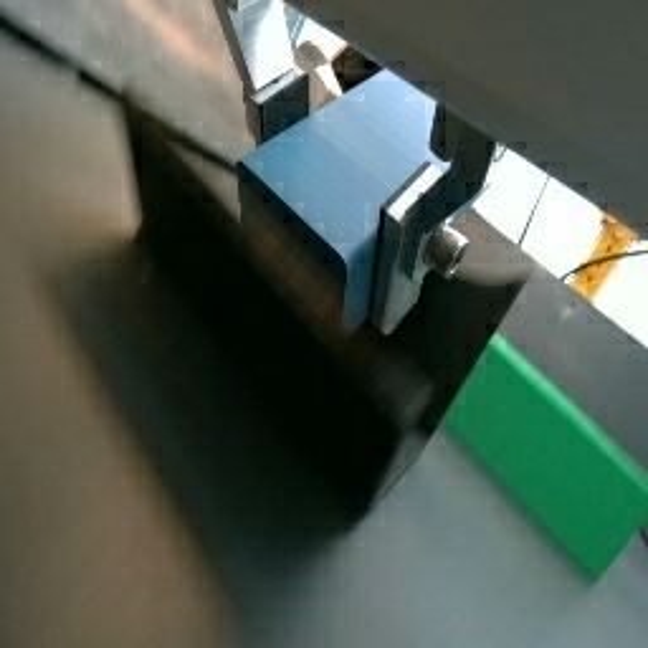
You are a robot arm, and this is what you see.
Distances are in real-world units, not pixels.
[INFO] Euclidean distance the spot at pixel <461, 411> to the spot at pixel <193, 39>: 34.9 cm
[INFO] Euclidean distance the spot at pixel <89, 213> to the spot at pixel <87, 62>: 18.4 cm
[INFO] Euclidean distance the spot at pixel <451, 74> to the spot at pixel <229, 540>: 7.9 cm
[INFO] the spot at pixel <229, 540> depth from viewpoint: 8.1 cm
[INFO] camera-nearest of the spot at pixel <87, 62> and the spot at pixel <461, 411>: The spot at pixel <461, 411>
